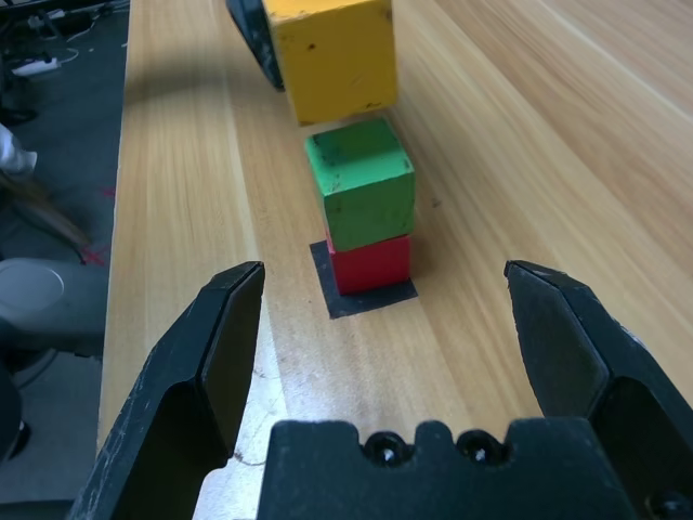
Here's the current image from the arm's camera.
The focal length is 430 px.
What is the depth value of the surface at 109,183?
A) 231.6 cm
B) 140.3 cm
B)
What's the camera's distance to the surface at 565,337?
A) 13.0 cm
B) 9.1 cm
B)
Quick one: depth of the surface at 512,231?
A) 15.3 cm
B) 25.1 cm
B)
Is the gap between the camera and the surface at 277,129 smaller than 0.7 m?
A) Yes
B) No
A)
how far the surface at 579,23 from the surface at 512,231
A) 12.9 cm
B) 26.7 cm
B)
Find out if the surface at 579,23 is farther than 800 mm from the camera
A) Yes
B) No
B)
